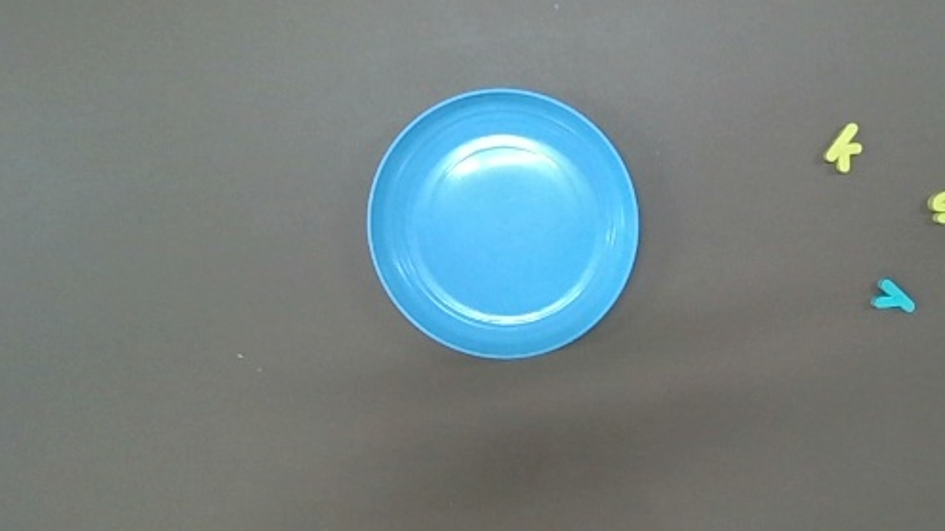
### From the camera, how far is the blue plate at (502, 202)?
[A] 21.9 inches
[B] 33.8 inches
A

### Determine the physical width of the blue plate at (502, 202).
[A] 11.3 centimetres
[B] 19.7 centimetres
B

